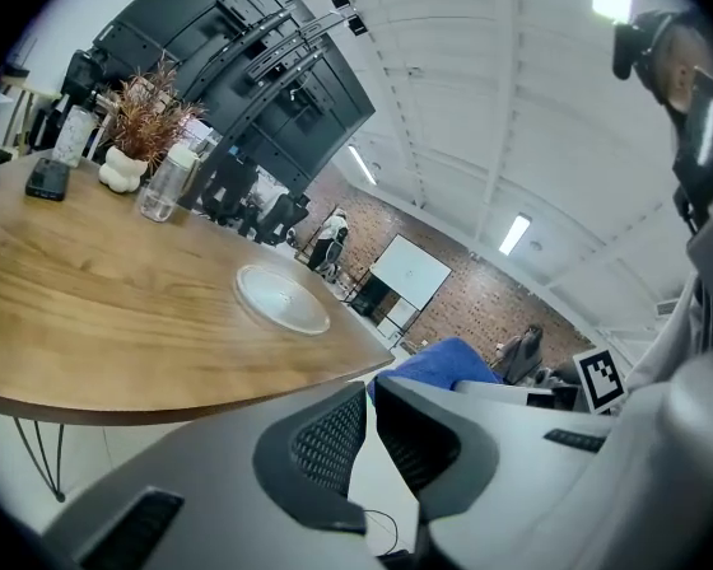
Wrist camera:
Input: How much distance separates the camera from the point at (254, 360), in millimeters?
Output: 235
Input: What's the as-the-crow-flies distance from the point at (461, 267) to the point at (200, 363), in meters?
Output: 4.184
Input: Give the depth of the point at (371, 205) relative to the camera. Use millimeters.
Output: 4502
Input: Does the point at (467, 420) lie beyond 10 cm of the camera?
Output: no
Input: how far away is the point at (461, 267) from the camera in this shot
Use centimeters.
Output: 361.9
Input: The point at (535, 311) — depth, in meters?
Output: 2.936
